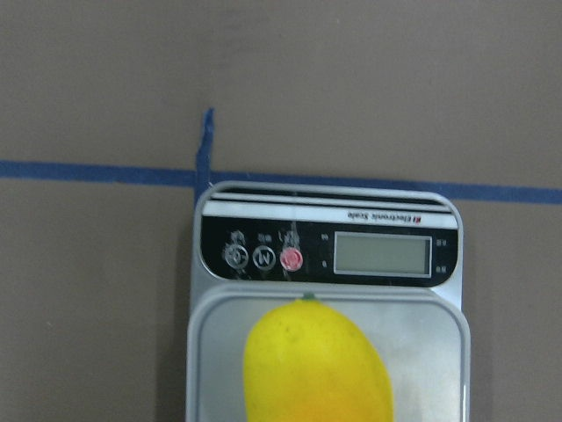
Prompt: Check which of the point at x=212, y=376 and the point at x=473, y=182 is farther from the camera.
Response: the point at x=473, y=182

